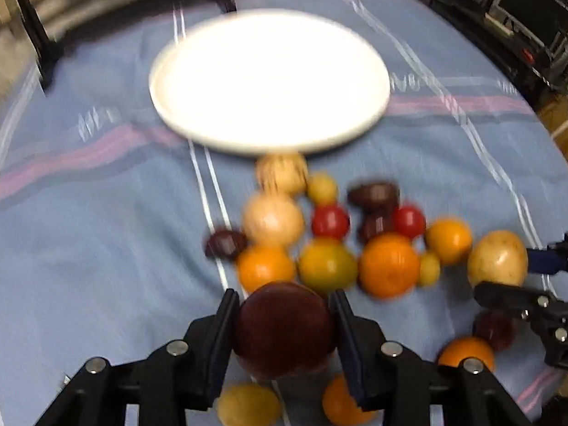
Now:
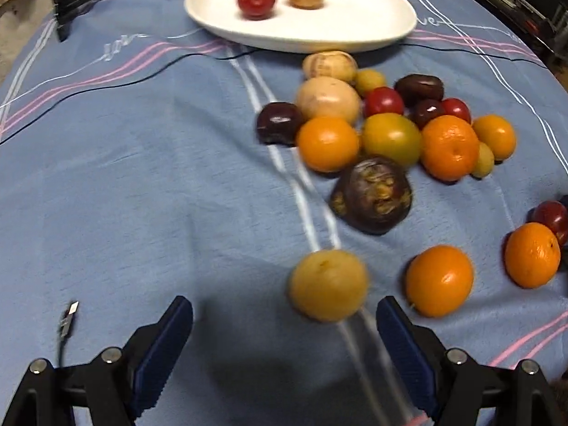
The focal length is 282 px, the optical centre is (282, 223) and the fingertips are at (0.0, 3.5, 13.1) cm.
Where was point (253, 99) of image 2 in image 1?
[205, 209]
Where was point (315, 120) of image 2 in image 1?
[254, 249]
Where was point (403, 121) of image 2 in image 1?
[341, 249]
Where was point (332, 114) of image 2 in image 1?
[271, 243]
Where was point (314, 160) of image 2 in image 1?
[249, 292]
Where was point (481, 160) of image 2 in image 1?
[425, 274]
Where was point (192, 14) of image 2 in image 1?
[154, 102]
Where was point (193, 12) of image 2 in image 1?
[155, 100]
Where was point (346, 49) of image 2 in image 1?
[300, 151]
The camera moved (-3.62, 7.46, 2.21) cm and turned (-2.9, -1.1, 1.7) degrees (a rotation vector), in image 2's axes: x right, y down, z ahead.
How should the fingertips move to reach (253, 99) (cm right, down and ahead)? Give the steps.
In image 1: (205, 209)
Lens distortion: too large to triangulate
Estimated depth ≈ 20.0 cm
Right of the camera ≈ -2.3 cm
Down from the camera ≈ -9.4 cm
Offset = (right, down, depth) - fingertips = (-2.3, -9.4, 20.0) - (0.0, 3.5, 13.1) = (-2.3, -12.9, 6.9) cm
If I closed now, would that point be between the fingertips? no
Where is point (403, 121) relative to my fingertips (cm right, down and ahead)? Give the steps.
In image 1: (341, 249)
Lens distortion: too large to triangulate
Estimated depth ≈ 16.0 cm
Right of the camera ≈ 7.7 cm
Down from the camera ≈ -6.5 cm
Offset = (right, down, depth) - fingertips = (7.7, -6.5, 16.0) - (0.0, 3.5, 13.1) = (7.7, -10.0, 2.9) cm
If I closed now, would that point be between the fingertips? no
